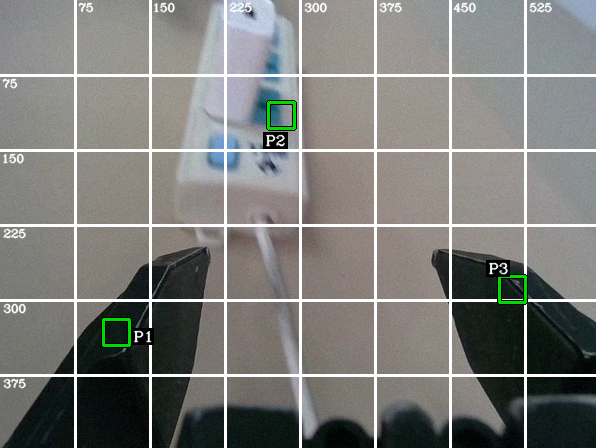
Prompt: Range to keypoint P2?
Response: Around 8.0 in.

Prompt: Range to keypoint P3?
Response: It's 2.8 in away.

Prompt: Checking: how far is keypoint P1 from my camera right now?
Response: I'd say 2.4 in.

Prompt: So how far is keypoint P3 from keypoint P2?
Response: Just about 6.3 in.

